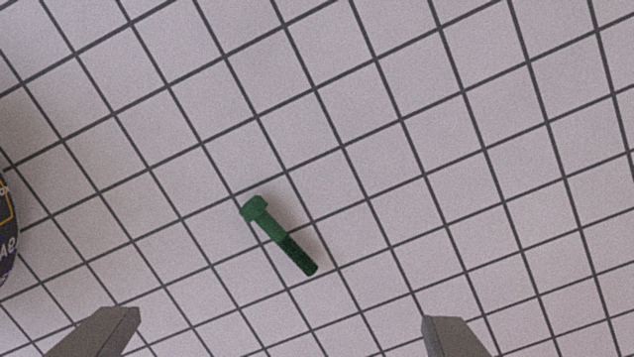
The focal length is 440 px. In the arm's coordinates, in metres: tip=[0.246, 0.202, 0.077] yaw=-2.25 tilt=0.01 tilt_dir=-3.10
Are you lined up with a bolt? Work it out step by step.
Bolt: at (276, 233)
Going straight down, the gripper lands at: (294, 228)
Error right in the image ≈ -0.005 m
Error up in the image ≈ 0.001 m
Image right, in the arm's axes = (cos(yaw), sin(yaw)) = (cos(-2.25), sin(-2.25)) = (-0.628, -0.778)
Image up, in the arm's axes = (-sin(yaw), cos(yaw)) = (0.778, -0.628)
Move = error right × image right + error up × image up = -0.005 × (-0.628, -0.778) + 0.001 × (0.778, -0.628) = (0.004, 0.003) m
Target = tip + move = (0.246, 0.202) + (0.004, 0.003) = (0.250, 0.205) m
Distance to move = √(0.004² + 0.003²) = 0.005 m
Lined up (within 0.02 m)? 0.005 < 0.02, so yes
